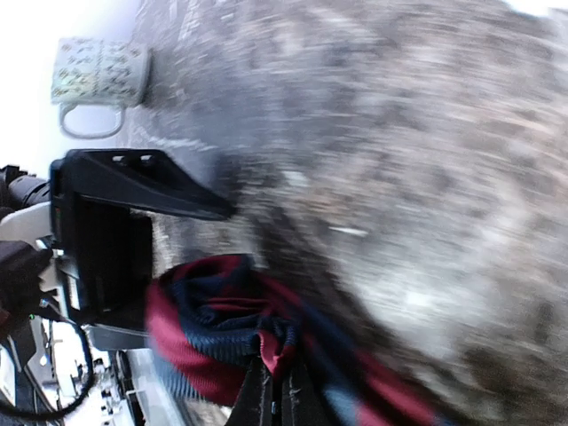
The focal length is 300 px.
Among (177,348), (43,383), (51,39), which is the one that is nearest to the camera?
(177,348)

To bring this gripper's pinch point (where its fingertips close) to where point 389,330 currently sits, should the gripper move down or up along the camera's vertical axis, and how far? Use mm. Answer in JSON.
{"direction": "up", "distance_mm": 19}

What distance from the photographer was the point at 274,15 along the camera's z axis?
11.3 cm

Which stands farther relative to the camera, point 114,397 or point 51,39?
point 114,397

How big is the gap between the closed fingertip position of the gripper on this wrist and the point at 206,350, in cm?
2.5

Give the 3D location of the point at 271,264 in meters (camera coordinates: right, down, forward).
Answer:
(-0.002, 0.021, 0.122)

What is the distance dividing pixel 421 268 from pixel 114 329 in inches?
5.88

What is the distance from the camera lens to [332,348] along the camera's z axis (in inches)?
3.41

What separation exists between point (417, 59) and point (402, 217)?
4.2 centimetres

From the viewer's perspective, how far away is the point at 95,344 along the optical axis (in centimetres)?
14.0

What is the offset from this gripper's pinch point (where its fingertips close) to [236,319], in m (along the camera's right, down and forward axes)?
(-0.014, -0.015, 0.009)

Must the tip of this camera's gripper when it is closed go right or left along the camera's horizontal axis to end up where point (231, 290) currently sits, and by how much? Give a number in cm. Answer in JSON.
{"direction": "left", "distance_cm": 1.8}

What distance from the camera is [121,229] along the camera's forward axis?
0.541ft

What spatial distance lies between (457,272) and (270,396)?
0.06 meters

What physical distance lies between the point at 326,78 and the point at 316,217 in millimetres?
46

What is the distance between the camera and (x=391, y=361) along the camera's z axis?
0.246ft

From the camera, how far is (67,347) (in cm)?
282.1

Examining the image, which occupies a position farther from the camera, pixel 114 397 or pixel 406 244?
pixel 114 397

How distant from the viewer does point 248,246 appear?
5.38 inches

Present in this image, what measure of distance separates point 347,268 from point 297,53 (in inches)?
3.10

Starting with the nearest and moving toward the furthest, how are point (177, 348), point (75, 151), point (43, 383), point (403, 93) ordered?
point (403, 93), point (177, 348), point (75, 151), point (43, 383)

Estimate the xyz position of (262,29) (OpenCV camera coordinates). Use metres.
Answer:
(-0.006, -0.084, 0.122)

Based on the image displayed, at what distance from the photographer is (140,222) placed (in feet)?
0.59

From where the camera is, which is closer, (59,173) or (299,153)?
(299,153)

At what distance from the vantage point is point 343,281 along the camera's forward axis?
0.09 m

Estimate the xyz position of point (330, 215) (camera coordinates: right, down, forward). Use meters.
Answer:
(0.017, 0.000, 0.094)

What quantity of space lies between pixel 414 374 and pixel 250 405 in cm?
4.4
